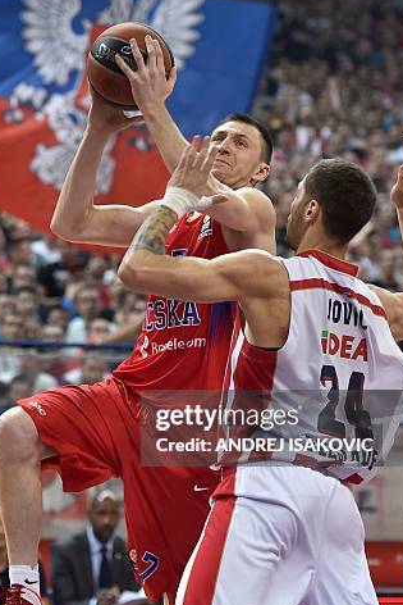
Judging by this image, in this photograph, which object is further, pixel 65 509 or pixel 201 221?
pixel 65 509

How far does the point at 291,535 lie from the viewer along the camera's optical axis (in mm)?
8638

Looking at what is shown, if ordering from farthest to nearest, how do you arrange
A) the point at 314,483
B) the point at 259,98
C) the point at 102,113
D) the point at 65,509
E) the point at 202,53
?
1. the point at 259,98
2. the point at 202,53
3. the point at 65,509
4. the point at 102,113
5. the point at 314,483

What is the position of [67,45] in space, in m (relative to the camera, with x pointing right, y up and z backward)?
(-1.04, 1.99, -21.45)

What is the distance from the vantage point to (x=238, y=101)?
70.7 feet

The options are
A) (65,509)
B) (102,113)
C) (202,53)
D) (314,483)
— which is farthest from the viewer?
(202,53)

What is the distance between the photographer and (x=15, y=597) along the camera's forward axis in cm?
1023

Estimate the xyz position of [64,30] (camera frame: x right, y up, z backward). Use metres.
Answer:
(-1.07, 2.12, -21.55)

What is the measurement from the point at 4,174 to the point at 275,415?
39.2ft

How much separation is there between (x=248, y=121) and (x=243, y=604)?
3.35 metres

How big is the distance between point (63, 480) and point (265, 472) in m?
1.83

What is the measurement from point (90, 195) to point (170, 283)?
88.6 inches

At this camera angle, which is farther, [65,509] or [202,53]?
[202,53]

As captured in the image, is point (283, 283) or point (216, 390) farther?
point (216, 390)

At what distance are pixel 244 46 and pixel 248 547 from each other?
13.6 m

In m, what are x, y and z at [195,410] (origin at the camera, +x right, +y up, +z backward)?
(-0.02, -0.42, -10.67)

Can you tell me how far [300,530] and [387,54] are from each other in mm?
36162

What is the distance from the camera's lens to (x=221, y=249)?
10740 mm

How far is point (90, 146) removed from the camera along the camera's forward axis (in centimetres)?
1056

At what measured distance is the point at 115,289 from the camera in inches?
861

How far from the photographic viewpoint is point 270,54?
4262 cm

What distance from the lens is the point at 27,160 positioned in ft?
68.1

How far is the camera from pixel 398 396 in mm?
9621
